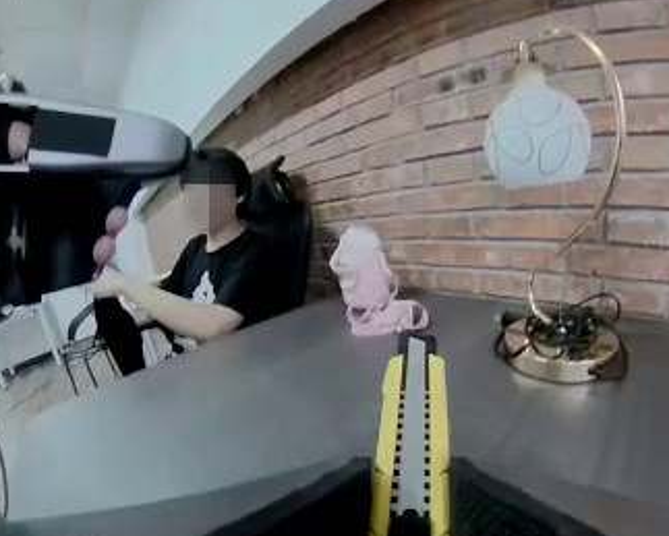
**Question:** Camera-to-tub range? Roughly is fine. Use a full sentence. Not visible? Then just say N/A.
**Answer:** N/A

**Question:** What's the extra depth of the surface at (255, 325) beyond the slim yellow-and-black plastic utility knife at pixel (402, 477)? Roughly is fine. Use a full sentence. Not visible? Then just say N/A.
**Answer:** Subtracting the depth of the slim yellow-and-black plastic utility knife at pixel (402, 477) from that of the surface at (255, 325) gives 59 centimetres.

